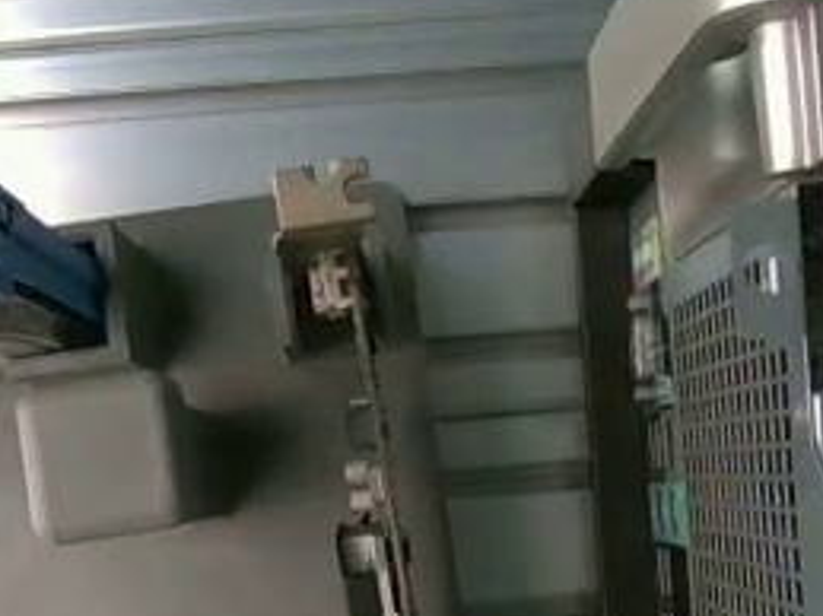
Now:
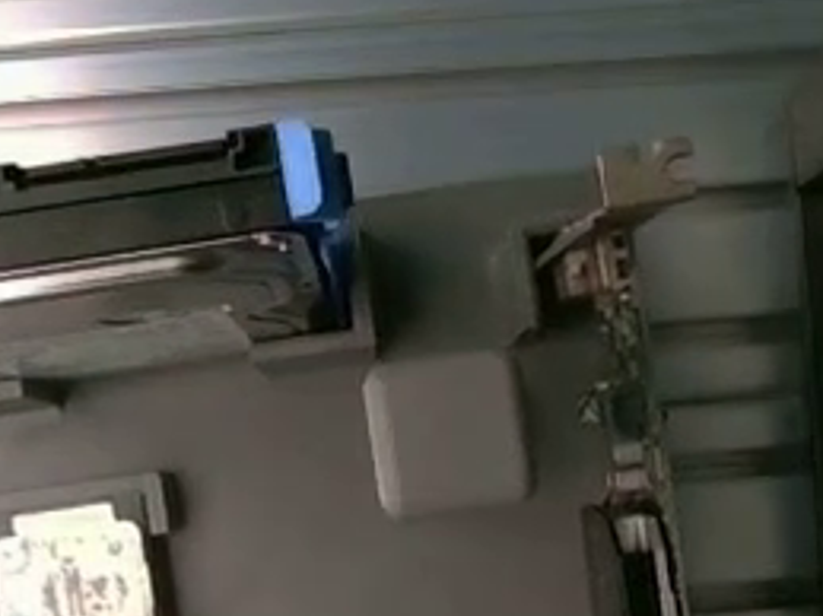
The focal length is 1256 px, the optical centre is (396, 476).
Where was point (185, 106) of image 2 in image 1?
out of view
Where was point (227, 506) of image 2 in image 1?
[3, 520]
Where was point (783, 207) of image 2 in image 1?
[570, 221]
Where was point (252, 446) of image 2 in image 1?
hidden
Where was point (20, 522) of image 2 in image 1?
out of view
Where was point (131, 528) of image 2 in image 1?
out of view
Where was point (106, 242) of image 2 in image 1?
out of view
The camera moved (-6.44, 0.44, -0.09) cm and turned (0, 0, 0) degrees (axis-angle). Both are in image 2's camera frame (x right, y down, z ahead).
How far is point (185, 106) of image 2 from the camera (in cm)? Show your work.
Same point in image 1: out of view, so can't triangulate
Depth by eye ≈ 37.5 cm
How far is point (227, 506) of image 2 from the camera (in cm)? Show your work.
Same point in image 1: (3, 520)
Lens distortion: small
Corrected for the turn = (3, 520) rotated by (0, 0, 0) degrees = (3, 520)
Shift in x = 3 - 227 = -224 px
Pixels from centre = 3 - 396 = -393 px
Depth = (focal length × move right - pixels from centre × move ahead) / shift = (1256 × (-6.44) - (-393) × (-0.09)) / (-224) = (-8088.64 - 35.37) / (-224) = -8124.01 / (-224) = 36.3 cm
